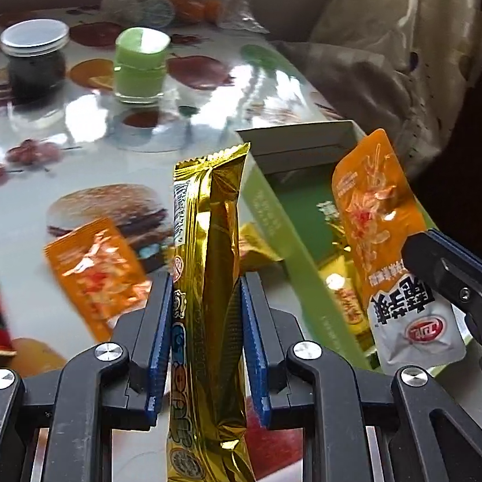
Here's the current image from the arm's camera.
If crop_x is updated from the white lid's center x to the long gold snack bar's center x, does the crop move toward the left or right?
right
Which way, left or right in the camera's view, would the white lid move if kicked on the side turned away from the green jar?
right
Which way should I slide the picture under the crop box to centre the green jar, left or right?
right
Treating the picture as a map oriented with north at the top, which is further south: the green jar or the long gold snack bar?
the long gold snack bar
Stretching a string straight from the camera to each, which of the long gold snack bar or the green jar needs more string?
the green jar
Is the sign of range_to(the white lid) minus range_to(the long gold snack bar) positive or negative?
positive
